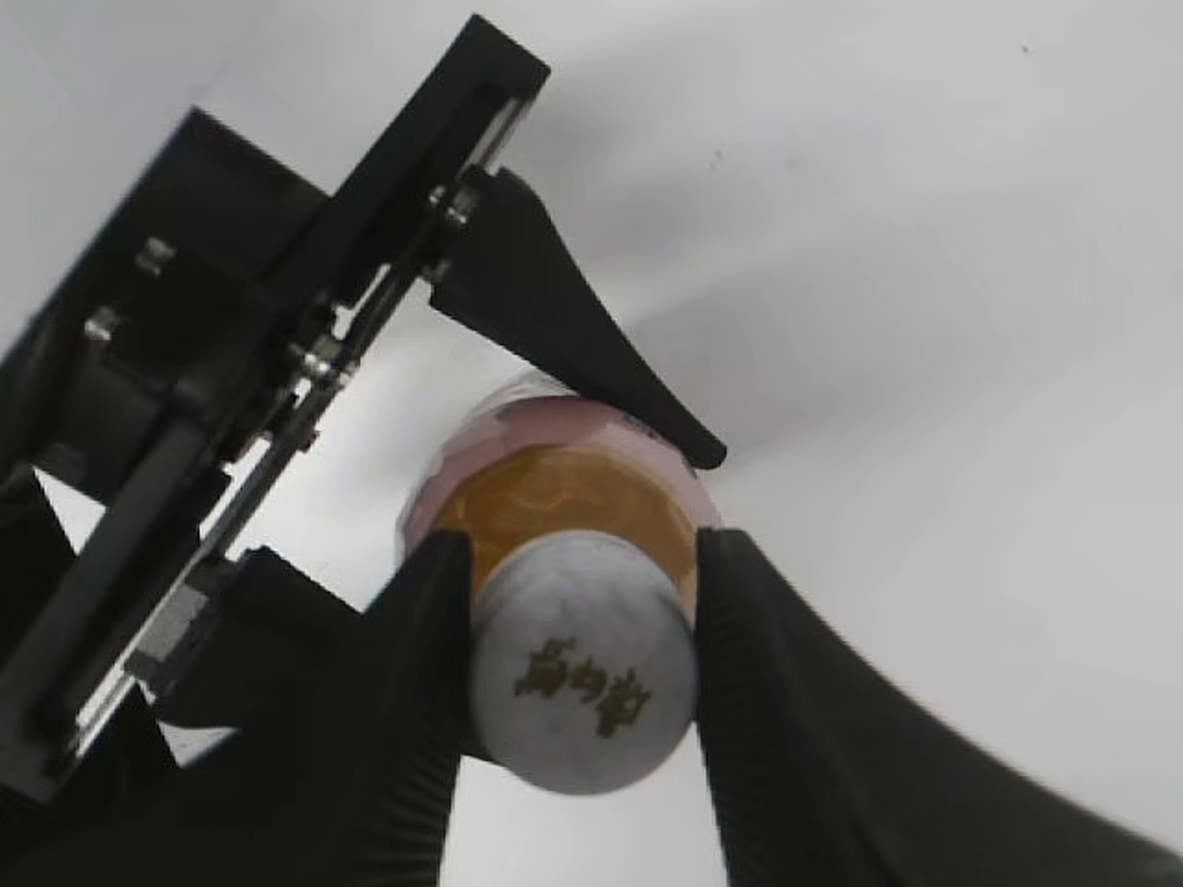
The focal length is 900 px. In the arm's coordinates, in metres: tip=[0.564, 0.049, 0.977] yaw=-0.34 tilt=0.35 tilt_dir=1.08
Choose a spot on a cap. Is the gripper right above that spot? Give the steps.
Cap: pixel (586, 660)
Going straight down, the gripper lands at: (586, 599)
Error right in the picture ≈ -0.001 m
Error up in the picture ≈ -0.004 m
Picture right, in the arm's axes = (cos(yaw), sin(yaw)) = (cos(-0.34), sin(-0.34)) = (0.943, -0.333)
Picture up, in the arm's axes = (-sin(yaw), cos(yaw)) = (0.333, 0.943)
Move = error right × picture right + error up × picture up = -0.001 × (0.943, -0.333) + (-0.004) × (0.333, 0.943) = (-0.002, -0.003) m
Goal = tip + move = (0.564, 0.049) + (-0.002, -0.003) = (0.562, 0.046) m
Distance to move = √((-0.002)² + (-0.003)²) = 0.004 m
Lined up (within 0.02 m)? 0.004 < 0.02, so yes
